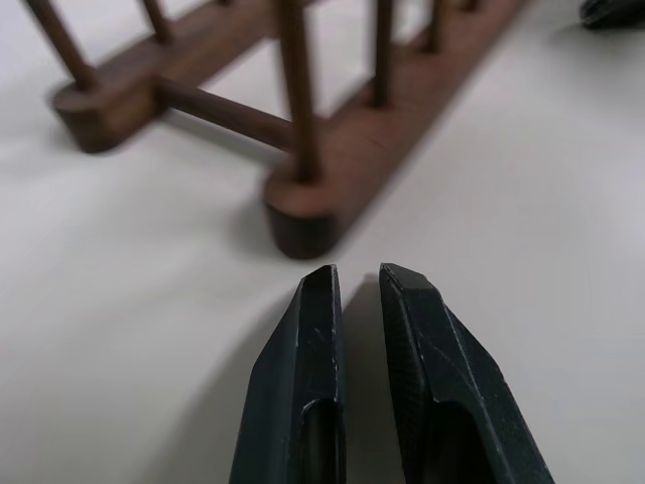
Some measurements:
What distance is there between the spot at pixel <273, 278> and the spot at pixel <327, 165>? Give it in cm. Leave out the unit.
3.4

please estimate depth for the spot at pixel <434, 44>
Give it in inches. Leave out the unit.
5.5

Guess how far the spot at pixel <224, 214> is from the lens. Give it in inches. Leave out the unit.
4.8

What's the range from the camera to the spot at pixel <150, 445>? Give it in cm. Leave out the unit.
8.3

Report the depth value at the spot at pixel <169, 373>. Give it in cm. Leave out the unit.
9.2

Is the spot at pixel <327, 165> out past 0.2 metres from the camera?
No.

